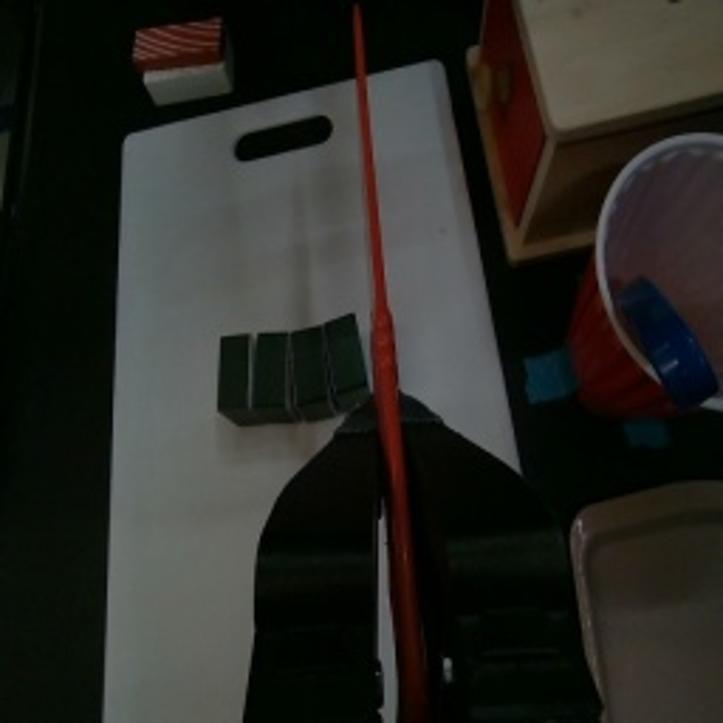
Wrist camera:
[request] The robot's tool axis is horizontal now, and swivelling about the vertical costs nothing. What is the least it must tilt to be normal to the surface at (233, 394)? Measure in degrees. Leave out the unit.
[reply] 87
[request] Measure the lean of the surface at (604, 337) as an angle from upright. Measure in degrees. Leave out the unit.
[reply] 11
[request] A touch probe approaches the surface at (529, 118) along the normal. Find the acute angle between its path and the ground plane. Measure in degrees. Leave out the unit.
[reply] 3
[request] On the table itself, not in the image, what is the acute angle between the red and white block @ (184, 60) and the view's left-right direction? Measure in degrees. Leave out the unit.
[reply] 1
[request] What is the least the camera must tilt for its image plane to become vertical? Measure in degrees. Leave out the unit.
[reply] 69
